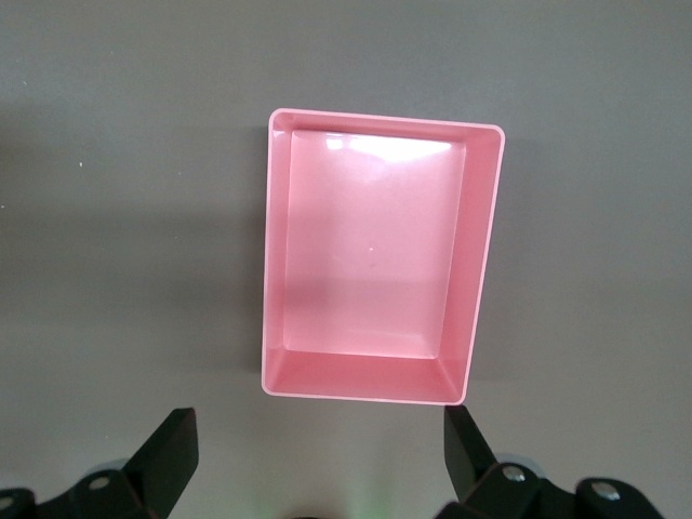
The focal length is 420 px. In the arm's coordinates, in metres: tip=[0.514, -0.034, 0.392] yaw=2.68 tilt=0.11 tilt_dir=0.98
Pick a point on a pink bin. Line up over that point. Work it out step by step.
Pink bin: pixel (381, 202)
Where the gripper would land: (341, 240)
Error right in the image: about 0.052 m
Error up in the image: about 0.048 m
Image right, in the arm's axes = (cos(yaw), sin(yaw)) = (cos(2.68), sin(2.68)) = (-0.895, 0.445)
Image up, in the arm's axes = (-sin(yaw), cos(yaw)) = (-0.445, -0.895)
Move = error right * image right + error up * image up = 0.052 * (-0.895, 0.445) + 0.048 * (-0.445, -0.895) = (-0.068, -0.020) m
New position = tip + move = (0.514, -0.034) + (-0.068, -0.020) = (0.446, -0.054) m
Distance to move = sqrt((-0.068)^2 + (-0.020)^2) = 0.071 m
Lined up before moving (within 0.02 m)? 0.071 >= 0.02, so no
